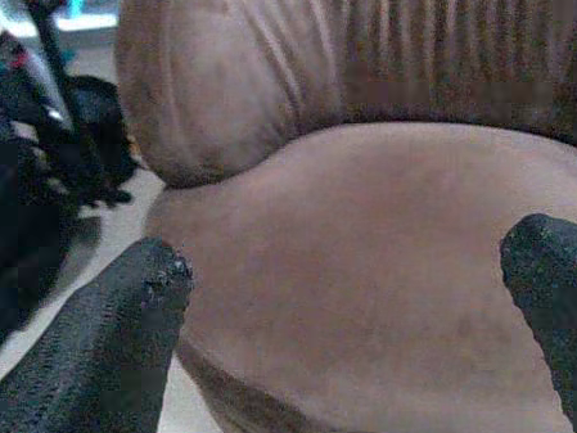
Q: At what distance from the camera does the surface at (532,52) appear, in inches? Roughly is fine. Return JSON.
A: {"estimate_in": 29}
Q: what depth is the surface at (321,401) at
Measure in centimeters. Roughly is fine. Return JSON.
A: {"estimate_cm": 50}
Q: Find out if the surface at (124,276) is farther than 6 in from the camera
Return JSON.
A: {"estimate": false}
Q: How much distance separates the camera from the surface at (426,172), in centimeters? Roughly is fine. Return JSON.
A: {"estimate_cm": 69}
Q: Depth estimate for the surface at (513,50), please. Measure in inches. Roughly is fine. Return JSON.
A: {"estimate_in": 29}
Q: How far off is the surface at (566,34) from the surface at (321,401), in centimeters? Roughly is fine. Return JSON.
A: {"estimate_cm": 59}
